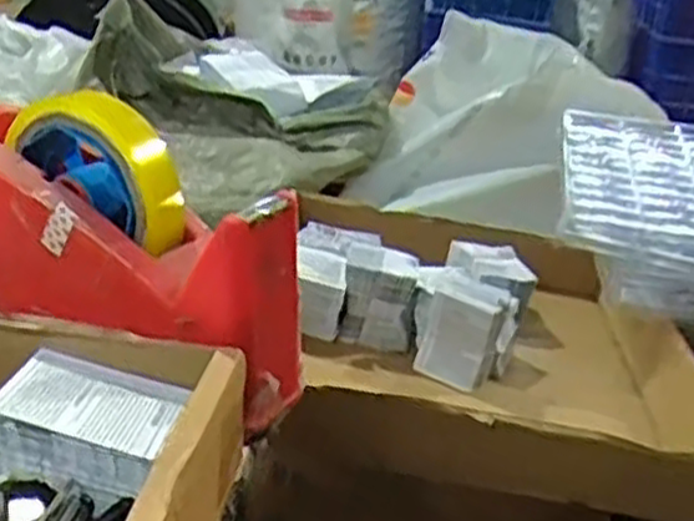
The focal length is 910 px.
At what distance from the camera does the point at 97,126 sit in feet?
1.327

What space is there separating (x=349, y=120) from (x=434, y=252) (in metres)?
0.435

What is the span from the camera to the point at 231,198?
1262 millimetres

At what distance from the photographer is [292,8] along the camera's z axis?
103.06 inches

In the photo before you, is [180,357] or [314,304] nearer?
[180,357]

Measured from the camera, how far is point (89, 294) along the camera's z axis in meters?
0.412

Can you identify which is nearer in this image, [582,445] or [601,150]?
[582,445]

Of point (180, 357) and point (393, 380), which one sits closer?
point (180, 357)

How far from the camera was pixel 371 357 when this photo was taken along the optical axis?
0.779 meters

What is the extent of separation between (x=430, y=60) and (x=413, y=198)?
0.782ft

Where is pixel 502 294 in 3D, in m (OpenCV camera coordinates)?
(0.129, 0.028, 0.760)

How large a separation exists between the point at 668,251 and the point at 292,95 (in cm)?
85.8

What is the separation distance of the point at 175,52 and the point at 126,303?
1186 millimetres

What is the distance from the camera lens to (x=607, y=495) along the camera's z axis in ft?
2.027

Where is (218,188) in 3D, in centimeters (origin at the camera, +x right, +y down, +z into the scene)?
(-17.9, -10.0, 126.9)

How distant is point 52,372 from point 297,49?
95.97 inches

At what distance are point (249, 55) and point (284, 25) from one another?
1.178m

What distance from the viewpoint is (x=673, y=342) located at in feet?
2.619

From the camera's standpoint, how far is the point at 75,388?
0.365 m

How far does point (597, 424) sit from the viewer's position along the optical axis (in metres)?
0.736

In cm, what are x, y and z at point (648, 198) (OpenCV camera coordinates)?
(27.8, -5.7, 84.9)

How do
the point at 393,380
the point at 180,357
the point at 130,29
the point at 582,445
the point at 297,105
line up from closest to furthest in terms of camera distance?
the point at 180,357 → the point at 582,445 → the point at 393,380 → the point at 130,29 → the point at 297,105

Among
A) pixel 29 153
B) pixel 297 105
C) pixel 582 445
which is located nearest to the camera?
pixel 29 153
